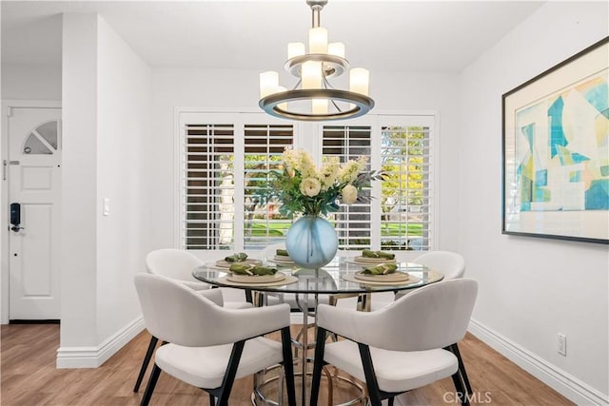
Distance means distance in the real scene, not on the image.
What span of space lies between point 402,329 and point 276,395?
1.22 meters

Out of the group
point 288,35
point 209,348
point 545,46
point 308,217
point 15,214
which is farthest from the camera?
point 15,214

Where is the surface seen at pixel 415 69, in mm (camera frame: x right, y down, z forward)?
(1108, -1331, 4023)

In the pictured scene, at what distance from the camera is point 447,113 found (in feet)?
13.5

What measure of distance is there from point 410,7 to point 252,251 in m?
2.56

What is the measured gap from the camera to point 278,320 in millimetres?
1841

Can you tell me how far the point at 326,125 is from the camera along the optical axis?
160 inches

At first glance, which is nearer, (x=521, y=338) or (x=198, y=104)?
(x=521, y=338)

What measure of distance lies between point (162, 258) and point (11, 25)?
7.19 feet

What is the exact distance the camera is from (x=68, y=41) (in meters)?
2.86

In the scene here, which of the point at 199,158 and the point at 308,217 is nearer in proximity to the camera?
the point at 308,217

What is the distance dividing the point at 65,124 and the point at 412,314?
2671mm

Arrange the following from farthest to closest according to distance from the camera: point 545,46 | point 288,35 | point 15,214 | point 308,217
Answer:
point 15,214 > point 288,35 > point 545,46 > point 308,217

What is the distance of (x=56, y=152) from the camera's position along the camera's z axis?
4.00 m

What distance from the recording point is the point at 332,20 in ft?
9.70

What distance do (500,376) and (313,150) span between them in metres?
2.50

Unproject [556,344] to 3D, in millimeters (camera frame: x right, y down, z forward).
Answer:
(1583, 892, 2533)

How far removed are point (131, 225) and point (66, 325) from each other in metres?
0.98

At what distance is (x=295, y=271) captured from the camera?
2248 mm

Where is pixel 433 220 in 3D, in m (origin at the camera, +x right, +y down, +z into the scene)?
(1.31, 0.17, 4.09)

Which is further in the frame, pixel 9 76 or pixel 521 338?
pixel 9 76

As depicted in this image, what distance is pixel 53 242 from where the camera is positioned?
3.97 m

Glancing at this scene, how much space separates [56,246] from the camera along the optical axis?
3.96 m
